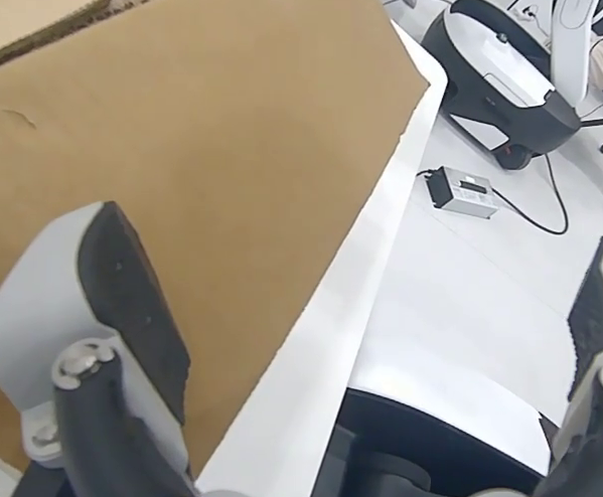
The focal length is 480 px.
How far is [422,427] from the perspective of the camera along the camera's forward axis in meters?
0.739

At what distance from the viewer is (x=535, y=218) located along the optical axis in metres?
1.936

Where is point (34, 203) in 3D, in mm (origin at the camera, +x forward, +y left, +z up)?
(126, 66, 11)

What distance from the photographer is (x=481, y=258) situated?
5.288ft

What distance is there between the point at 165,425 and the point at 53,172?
76 mm

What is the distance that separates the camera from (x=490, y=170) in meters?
1.906

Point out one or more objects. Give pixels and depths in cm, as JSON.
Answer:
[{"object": "box", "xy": [9, 90], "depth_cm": 12.7}]

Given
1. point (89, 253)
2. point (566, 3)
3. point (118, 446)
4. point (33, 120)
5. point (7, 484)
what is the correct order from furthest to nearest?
point (566, 3), point (7, 484), point (33, 120), point (89, 253), point (118, 446)

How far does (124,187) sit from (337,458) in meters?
0.714

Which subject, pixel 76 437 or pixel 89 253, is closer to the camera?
pixel 76 437

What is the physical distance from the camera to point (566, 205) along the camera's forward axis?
2.150 metres

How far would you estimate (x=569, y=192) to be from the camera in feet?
7.297

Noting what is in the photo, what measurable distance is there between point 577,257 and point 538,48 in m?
0.910

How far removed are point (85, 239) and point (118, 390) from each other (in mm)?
32

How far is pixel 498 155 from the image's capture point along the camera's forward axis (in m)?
1.905

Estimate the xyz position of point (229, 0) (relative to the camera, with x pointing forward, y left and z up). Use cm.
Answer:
(19.5, 3.0, 10.2)

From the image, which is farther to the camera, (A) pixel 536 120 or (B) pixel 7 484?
(A) pixel 536 120

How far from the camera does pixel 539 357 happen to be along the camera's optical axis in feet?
5.003
